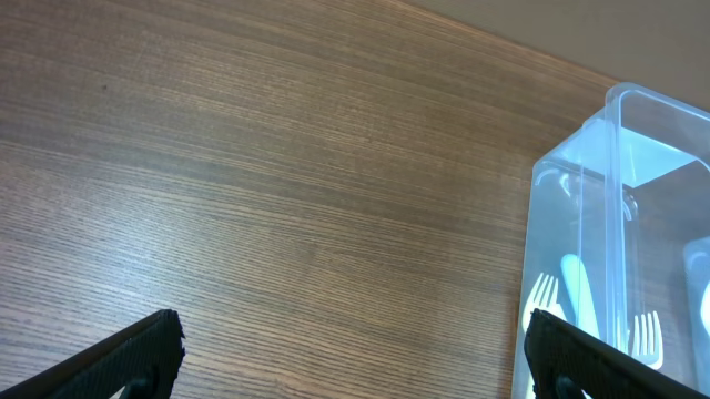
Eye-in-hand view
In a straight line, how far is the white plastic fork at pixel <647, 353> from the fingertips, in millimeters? 318 mm
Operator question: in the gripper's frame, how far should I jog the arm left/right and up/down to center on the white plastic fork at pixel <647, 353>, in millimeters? 236 mm right and 165 mm down
